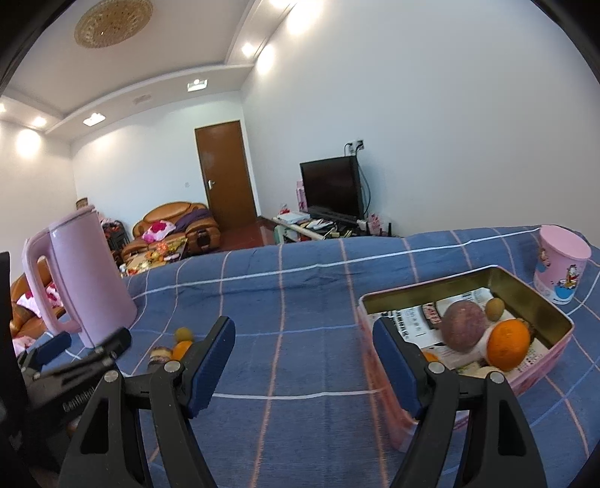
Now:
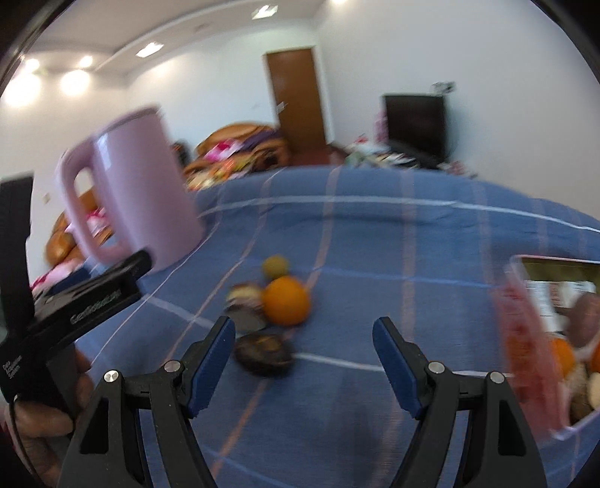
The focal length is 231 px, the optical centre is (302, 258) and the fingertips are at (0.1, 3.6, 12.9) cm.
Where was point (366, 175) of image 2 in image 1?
[251, 256]
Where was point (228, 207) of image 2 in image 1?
[152, 292]
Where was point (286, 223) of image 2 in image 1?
[193, 302]
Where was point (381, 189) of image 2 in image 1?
[263, 265]
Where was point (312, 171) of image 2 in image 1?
[213, 257]
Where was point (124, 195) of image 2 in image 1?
[73, 280]
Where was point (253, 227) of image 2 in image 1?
[169, 307]
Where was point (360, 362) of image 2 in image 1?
[238, 394]
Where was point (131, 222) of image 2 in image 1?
[80, 302]
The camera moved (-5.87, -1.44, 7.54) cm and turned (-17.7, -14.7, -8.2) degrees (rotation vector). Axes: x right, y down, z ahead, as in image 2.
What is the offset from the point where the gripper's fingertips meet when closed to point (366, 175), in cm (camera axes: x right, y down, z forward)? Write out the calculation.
Match in image 1: (251, 256)
Lens distortion: too large to triangulate
Depth: about 25.0 cm
Right of the camera: about 7.5 cm
Down from the camera: about -9.7 cm
From the fingertips = (right, down, depth) - fingertips = (7.5, -9.7, 25.0) - (0.1, 3.6, 12.9) = (7.4, -13.3, 12.1) cm
If I closed now, would that point be between the fingertips? no
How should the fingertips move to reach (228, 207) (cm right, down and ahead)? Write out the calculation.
Match in image 1: (152, 292)
Lens distortion: too large to triangulate
Depth: about 32.3 cm
Right of the camera: about -10.9 cm
Down from the camera: about -7.7 cm
From the fingertips = (right, down, depth) - fingertips = (-10.9, -7.7, 32.3) - (0.1, 3.6, 12.9) = (-11.0, -11.3, 19.4) cm
If I closed now, would that point be between the fingertips? no
